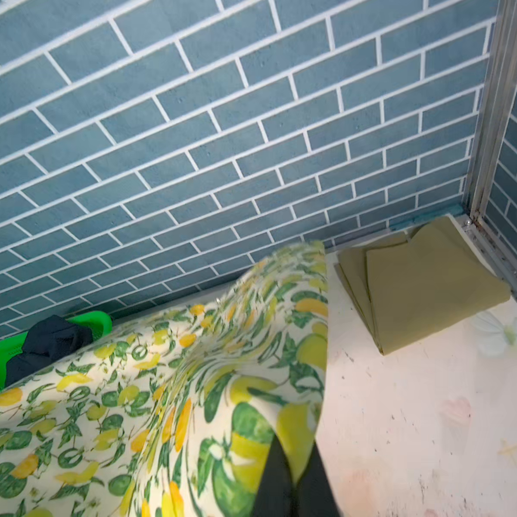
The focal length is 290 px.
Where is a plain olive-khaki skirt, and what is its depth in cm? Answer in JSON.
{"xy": [428, 285], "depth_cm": 51.1}
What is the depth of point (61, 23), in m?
0.345
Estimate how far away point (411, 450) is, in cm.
40.7
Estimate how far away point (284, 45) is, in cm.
38.4
